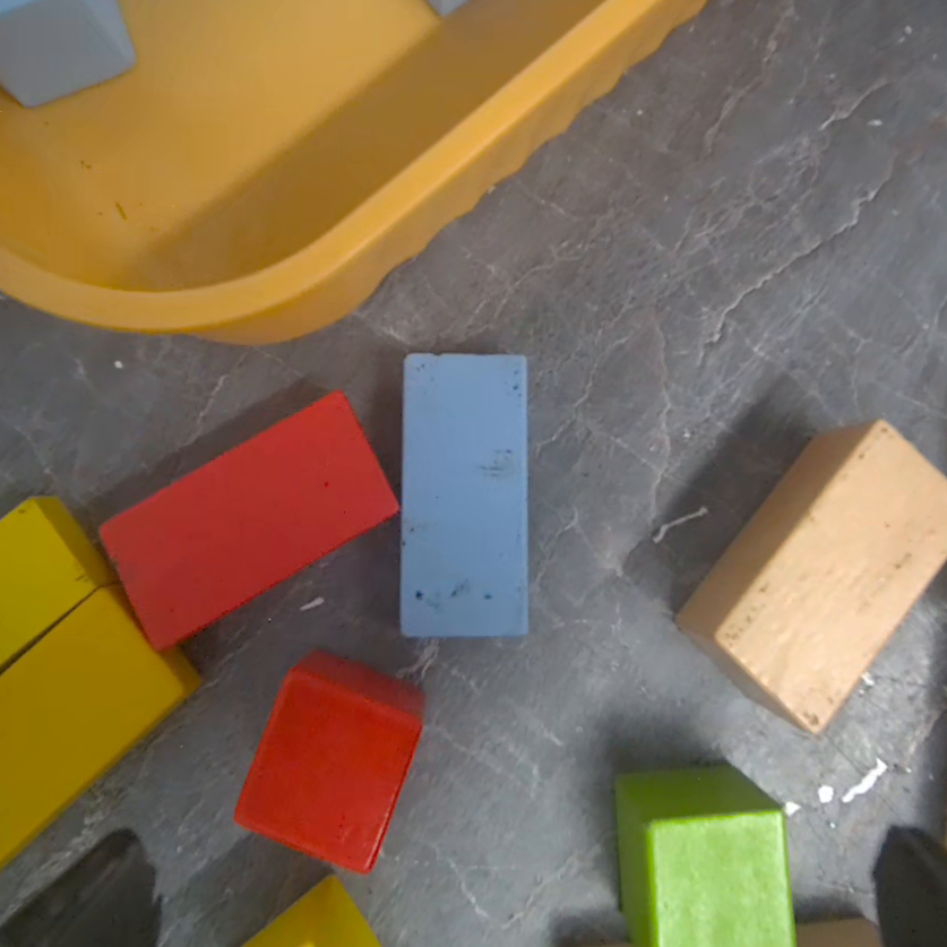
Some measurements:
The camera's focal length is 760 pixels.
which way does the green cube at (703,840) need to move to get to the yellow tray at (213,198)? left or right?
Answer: Left.
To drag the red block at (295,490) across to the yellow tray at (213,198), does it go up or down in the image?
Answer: Up.
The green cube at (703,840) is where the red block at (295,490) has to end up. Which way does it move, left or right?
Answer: Right.
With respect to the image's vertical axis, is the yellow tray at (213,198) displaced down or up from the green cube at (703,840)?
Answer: Up.
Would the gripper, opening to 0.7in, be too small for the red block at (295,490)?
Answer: Yes.
